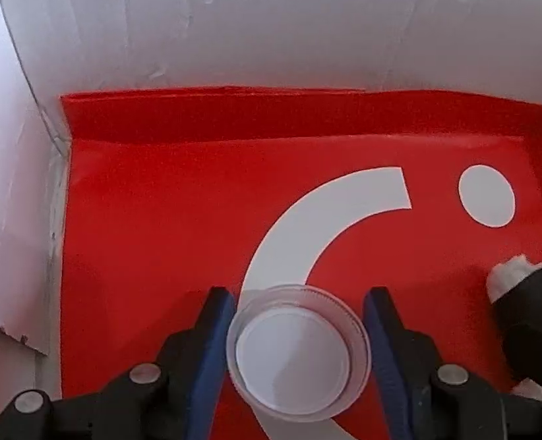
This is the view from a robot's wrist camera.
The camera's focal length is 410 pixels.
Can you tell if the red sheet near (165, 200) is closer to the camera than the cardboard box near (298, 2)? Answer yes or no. No
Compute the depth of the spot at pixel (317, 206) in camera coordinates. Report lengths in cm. Around 14.6 cm
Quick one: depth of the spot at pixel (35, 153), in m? Around 0.119 m
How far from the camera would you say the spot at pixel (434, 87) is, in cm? Around 14.3 cm
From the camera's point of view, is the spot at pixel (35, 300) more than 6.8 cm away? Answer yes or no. Yes
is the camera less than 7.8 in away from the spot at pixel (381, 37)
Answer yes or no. Yes
